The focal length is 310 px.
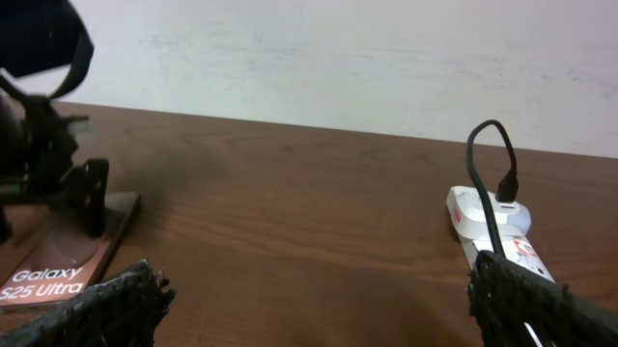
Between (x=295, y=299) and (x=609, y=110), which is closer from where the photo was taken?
(x=295, y=299)

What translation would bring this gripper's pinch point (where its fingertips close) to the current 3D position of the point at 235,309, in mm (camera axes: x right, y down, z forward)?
(-61, 85, 174)

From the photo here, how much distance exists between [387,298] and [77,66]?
0.328 meters

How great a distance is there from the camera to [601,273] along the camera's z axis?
312 mm

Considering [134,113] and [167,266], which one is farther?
[134,113]

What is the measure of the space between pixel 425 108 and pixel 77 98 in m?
0.717

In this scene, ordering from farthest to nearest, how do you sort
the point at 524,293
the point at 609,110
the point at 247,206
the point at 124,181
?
the point at 609,110 → the point at 124,181 → the point at 247,206 → the point at 524,293

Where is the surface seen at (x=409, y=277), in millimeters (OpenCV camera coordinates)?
(100, 102, 303)

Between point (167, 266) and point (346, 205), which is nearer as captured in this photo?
point (167, 266)

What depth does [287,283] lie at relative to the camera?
29.3cm

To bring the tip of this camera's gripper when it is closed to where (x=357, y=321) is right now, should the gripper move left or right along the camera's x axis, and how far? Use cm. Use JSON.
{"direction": "right", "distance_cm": 4.3}

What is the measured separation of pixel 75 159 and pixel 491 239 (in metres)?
0.571

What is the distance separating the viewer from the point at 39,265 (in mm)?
295

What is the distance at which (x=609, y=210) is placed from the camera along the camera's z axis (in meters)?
0.401

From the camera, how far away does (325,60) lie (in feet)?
1.748

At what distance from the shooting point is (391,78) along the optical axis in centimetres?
52.8

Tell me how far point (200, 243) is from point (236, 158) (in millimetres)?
186

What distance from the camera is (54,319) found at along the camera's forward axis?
2.48 inches

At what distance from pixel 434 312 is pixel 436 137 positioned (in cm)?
37.2

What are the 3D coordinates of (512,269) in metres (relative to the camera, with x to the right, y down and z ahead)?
(0.051, 0.024, 0.077)

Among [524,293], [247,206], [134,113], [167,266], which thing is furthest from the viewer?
[134,113]

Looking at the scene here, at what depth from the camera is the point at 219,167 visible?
0.472 meters

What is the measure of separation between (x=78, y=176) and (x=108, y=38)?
43.9cm

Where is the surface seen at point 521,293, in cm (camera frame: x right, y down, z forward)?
(5.0, 2.8, 7.2)

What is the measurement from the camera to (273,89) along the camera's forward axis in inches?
22.73

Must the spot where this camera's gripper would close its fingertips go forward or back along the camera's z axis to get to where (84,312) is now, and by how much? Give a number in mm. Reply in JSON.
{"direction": "back", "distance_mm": 27}

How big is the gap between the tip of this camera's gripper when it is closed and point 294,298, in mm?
201
